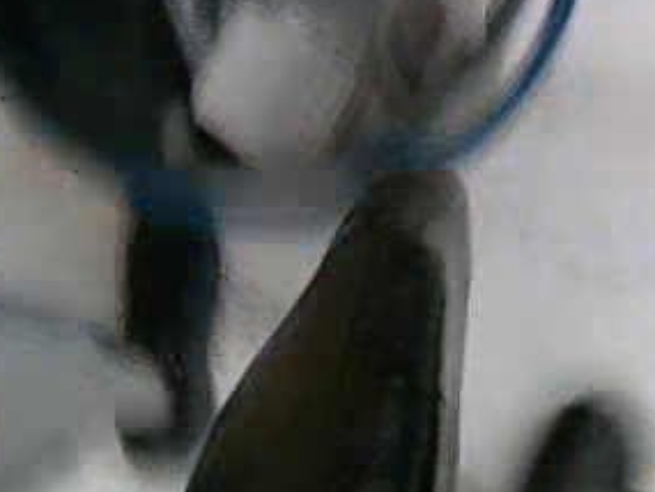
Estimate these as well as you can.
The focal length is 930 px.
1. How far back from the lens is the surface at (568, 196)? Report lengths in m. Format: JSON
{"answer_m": 0.643}
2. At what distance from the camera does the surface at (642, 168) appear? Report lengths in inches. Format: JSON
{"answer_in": 25.0}
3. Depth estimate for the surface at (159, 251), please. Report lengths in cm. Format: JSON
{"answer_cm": 68.9}
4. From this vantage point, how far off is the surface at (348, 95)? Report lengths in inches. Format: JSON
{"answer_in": 24.1}
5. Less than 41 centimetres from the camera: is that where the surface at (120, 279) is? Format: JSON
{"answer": false}
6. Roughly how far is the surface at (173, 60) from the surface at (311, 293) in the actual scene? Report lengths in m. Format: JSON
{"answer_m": 0.581}
